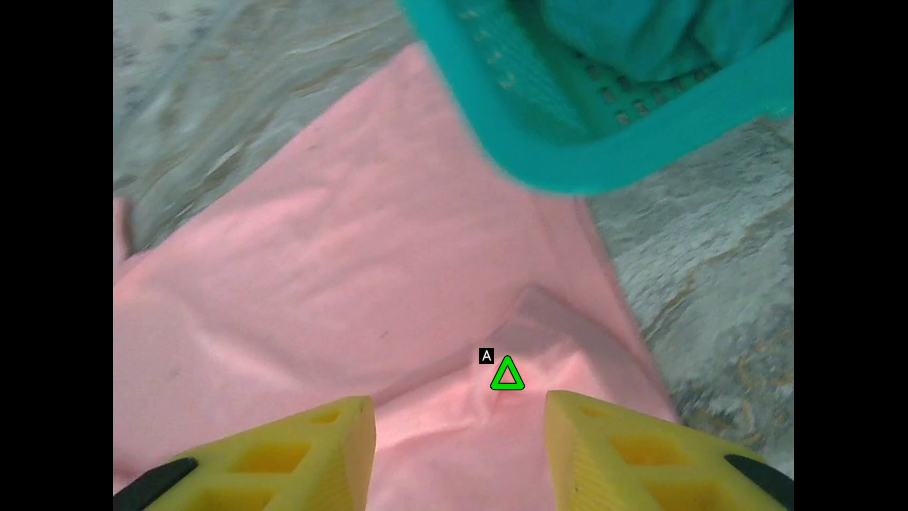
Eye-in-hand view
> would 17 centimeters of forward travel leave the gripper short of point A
no
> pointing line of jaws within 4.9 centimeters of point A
no
